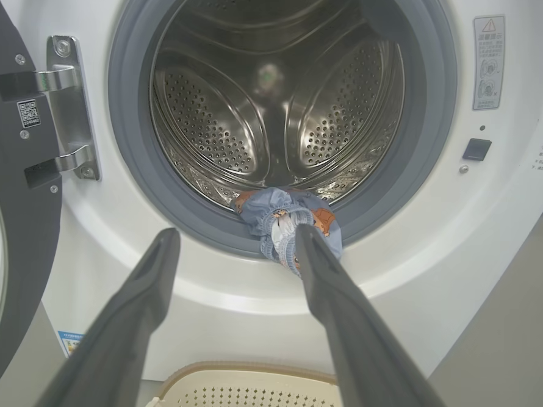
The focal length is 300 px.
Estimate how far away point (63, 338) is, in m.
0.46
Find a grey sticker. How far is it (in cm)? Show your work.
Pixel: (488, 24)
Edge pixels: (488, 109), (489, 16)
Apparent size = √((489 − 488)² + (109 − 16)²) = 93 px
Physical size ≈ 8.0 cm
Distance = focal length × physical size ÷ apparent size = 300 × 8.0 ÷ 93 = 25.8 cm
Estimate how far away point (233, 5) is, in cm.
52.9
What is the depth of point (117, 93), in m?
0.28
